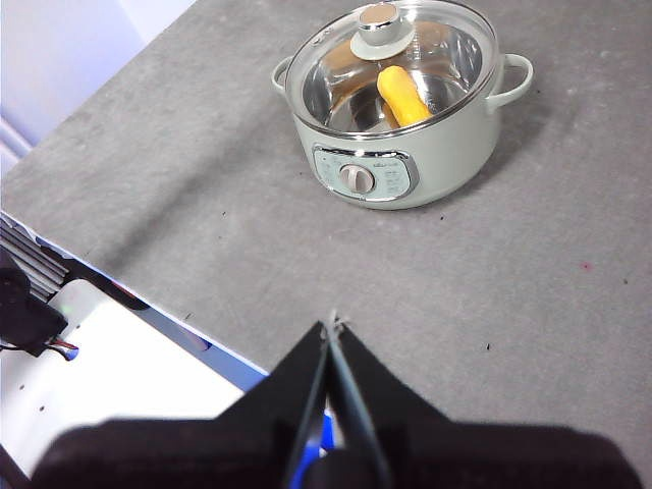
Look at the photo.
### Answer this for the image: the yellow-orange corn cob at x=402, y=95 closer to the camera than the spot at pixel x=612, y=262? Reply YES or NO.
NO

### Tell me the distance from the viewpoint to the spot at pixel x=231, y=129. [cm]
73.1 cm

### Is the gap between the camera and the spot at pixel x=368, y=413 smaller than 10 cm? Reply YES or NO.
YES

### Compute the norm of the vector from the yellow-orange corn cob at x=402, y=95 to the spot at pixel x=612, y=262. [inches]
11.3 in

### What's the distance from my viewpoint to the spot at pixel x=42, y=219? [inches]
28.4 in

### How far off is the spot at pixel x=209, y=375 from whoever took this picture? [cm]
50.5 cm

